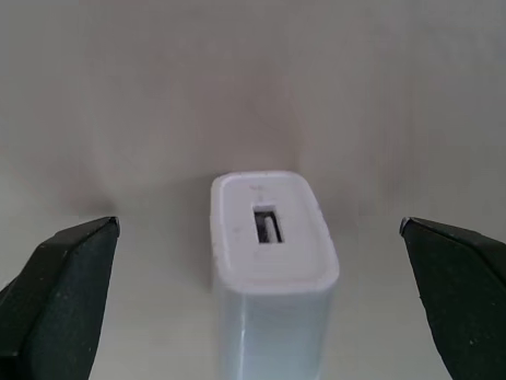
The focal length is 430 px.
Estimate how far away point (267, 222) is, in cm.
9.2
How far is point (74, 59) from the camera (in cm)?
8.6
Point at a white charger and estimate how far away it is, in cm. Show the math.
Location: (275, 258)
Endpoints: (217, 300), (331, 295)
Size in the image = √((331 - 217)² + (300 - 295)²) = 114 px
Actual size ≈ 2.2 cm
Distance from the camera = focal length · actual size / size in the image = 430 · 2.2 / 114 = 8.3 cm
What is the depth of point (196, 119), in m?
0.10
